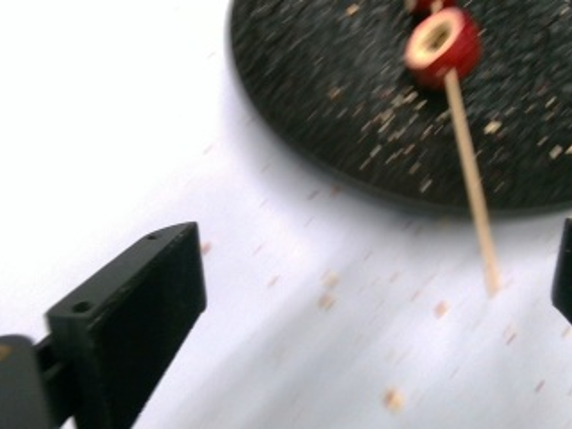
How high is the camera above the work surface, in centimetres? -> 15.0 centimeters
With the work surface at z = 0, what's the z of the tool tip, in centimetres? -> 4.2 centimeters
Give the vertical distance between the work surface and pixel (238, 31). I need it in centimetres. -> 2.3 centimeters
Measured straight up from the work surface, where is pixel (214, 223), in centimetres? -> 0.0 centimeters
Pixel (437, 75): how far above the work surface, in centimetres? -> 2.0 centimeters
